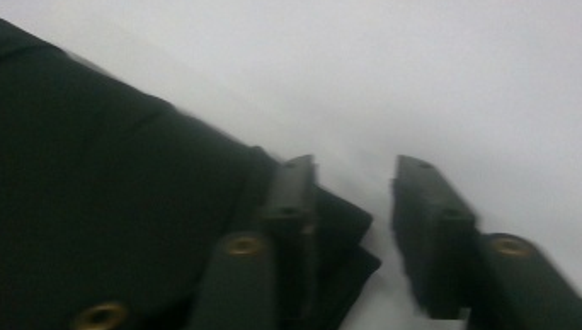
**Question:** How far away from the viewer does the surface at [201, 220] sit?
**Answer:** Depth: 10.6 cm.

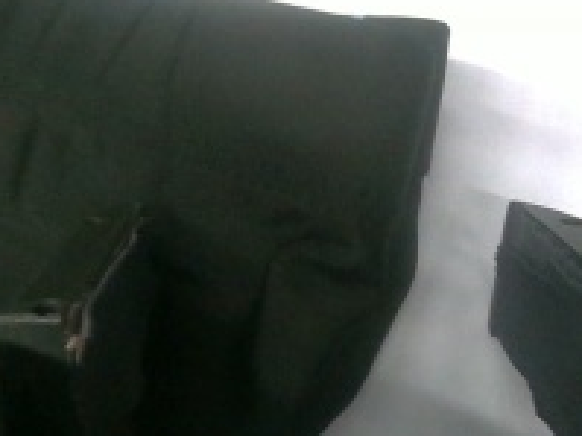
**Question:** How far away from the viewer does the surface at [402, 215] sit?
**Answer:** Depth: 10.3 cm.

